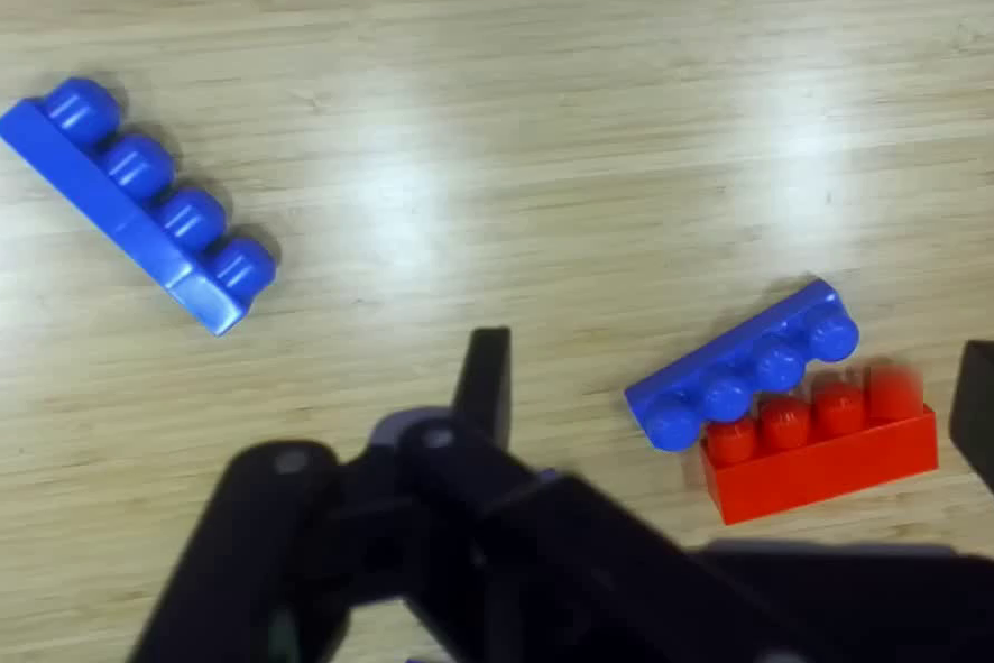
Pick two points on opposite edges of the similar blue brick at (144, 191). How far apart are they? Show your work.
True span: about 4.1 cm
Edges: (106, 233), (172, 162)
Span in pixels = sqrt((172 - 106)^2 + (233 - 162)^2) = 97 px
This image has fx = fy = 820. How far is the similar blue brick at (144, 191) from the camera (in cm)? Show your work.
Distance from the camera = focal length * true span / span in pixels = 820 * 4.1 / 97 = 34.7 cm
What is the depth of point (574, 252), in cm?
43.0
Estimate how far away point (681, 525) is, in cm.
49.9
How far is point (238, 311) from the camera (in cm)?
37.9
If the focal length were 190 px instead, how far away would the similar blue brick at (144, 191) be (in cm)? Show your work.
Distance from the camera = focal length * true span / span in pixels = 190 * 4.1 / 97 = 8.0 cm
